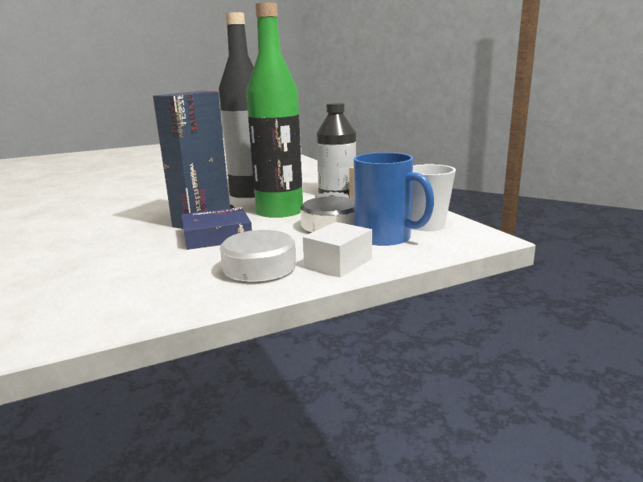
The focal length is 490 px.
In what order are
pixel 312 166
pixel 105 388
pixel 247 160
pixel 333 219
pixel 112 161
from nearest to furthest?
pixel 333 219, pixel 247 160, pixel 312 166, pixel 112 161, pixel 105 388

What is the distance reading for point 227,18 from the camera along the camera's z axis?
2.598 ft

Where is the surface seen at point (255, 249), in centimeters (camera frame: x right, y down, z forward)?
(-7.2, 0.9, 53.0)

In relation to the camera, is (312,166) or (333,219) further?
(312,166)

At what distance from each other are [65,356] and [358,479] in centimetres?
100.4

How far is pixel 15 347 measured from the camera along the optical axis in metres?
0.425

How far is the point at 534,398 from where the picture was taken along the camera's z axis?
1.487 m

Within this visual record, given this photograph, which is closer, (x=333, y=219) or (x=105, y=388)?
(x=333, y=219)

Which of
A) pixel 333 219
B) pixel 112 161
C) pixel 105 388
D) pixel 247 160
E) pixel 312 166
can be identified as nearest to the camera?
pixel 333 219

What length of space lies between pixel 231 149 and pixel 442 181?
15.09 inches

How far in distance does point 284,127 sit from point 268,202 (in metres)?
0.116

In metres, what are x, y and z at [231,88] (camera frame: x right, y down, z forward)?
(-0.148, -0.250, 0.804)

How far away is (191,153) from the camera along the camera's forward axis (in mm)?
686

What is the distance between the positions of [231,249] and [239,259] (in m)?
0.019

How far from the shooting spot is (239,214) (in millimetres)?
679

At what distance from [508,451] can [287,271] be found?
1059 mm

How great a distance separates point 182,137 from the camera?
667 mm

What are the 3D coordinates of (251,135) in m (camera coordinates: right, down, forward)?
(-0.105, -0.157, 0.728)

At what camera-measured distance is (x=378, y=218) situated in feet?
2.010

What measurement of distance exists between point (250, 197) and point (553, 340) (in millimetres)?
1408

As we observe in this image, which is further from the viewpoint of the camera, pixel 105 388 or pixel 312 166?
pixel 105 388

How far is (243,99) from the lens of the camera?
2.653 feet

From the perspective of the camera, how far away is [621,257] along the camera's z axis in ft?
8.111
